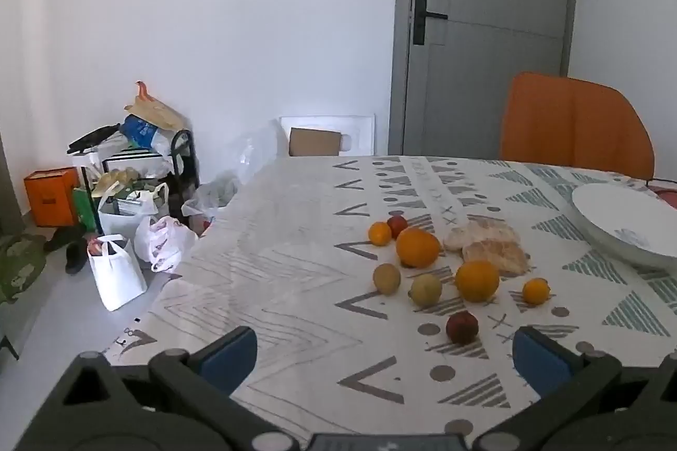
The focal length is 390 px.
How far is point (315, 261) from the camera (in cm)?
37.8
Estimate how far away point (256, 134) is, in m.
1.631
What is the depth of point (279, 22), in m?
1.541
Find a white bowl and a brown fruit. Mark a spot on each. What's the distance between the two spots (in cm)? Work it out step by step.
White bowl: at (629, 222), depth ≈ 47.9 cm
Brown fruit: at (461, 328), depth ≈ 29.1 cm
Difference across the image ≈ 30.5 cm
Depth difference = 47.9 - 29.1 = 18.8 cm
Total distance = √(difference across the image² + depth difference²) = √(30.5² + 18.8²) = 35.8 cm
